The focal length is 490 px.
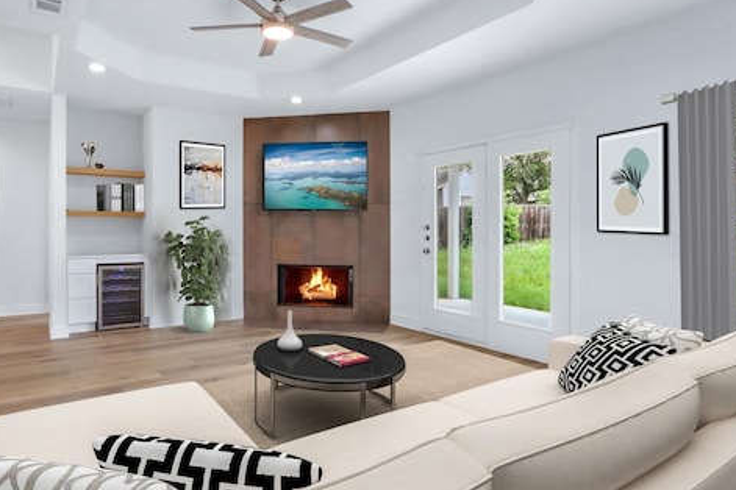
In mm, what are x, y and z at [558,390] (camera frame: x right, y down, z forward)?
(795, 608, 2063)

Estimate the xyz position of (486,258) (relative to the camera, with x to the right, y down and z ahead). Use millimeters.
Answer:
(1103, 120, 4559)

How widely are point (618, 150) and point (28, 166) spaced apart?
22.1 feet

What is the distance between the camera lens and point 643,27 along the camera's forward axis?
337 centimetres

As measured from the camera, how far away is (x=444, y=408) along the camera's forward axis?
1.94 metres

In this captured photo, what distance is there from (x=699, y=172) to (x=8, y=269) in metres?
7.31

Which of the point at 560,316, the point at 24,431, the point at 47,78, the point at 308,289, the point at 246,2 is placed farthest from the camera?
the point at 308,289

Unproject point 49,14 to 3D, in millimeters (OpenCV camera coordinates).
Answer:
(-2067, -1496, 3075)

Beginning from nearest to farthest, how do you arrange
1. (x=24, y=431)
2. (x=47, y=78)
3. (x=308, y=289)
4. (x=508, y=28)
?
(x=24, y=431) < (x=508, y=28) < (x=47, y=78) < (x=308, y=289)

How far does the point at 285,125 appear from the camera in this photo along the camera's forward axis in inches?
234

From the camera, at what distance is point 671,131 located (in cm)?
323

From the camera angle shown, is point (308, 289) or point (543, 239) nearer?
point (543, 239)

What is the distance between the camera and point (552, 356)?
2.45 meters

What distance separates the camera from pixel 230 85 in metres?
5.05

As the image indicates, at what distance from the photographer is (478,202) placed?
462cm

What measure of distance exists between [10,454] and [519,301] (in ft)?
12.5

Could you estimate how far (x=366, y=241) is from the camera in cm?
579

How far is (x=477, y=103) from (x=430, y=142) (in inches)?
27.6

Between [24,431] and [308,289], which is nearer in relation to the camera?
[24,431]

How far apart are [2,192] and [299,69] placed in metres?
4.19

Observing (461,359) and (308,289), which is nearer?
(461,359)

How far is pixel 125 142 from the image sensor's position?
585cm

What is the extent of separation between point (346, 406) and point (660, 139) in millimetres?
2701
